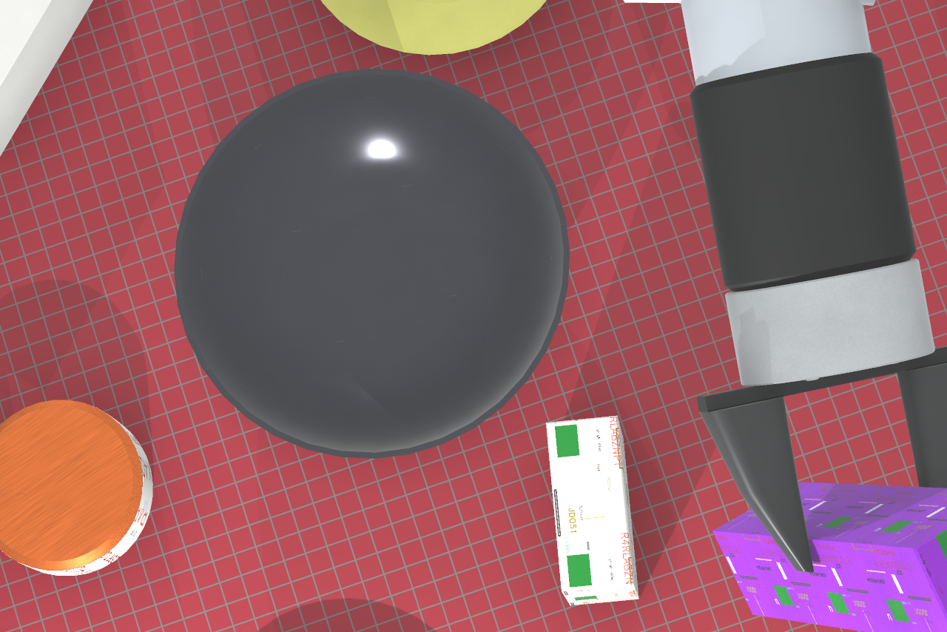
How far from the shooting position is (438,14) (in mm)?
1502

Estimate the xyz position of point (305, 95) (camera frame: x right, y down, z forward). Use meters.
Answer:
(-0.083, -0.109, 1.453)

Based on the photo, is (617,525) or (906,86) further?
(906,86)

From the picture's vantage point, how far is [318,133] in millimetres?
1474

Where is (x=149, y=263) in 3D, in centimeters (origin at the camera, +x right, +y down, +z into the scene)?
(-16.6, -2.7, 149.9)

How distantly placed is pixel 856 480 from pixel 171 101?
1.312 feet

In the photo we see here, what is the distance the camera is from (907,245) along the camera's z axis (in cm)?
110.0

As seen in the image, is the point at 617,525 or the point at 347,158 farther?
the point at 347,158

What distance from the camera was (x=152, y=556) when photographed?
147.1 cm

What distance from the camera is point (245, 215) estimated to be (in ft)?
4.836

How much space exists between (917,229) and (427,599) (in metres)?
0.306

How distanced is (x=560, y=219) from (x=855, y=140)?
35.2 centimetres

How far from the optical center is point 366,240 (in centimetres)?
148.7

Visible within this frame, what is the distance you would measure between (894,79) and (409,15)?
0.248 meters

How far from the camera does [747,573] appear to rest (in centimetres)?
118.7

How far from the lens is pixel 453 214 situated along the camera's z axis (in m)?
1.484
